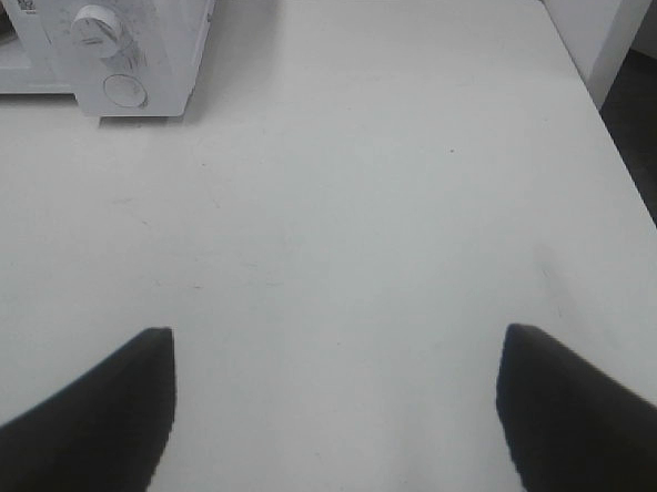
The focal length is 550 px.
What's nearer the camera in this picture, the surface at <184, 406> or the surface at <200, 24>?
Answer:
The surface at <184, 406>
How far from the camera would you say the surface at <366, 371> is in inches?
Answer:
14.7 inches
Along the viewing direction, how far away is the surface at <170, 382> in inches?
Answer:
4.6 inches
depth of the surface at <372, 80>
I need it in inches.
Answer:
22.4 inches
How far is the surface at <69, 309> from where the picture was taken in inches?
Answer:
16.1 inches
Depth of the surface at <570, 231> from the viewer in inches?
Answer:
17.5 inches
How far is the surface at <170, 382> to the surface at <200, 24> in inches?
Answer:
20.7 inches
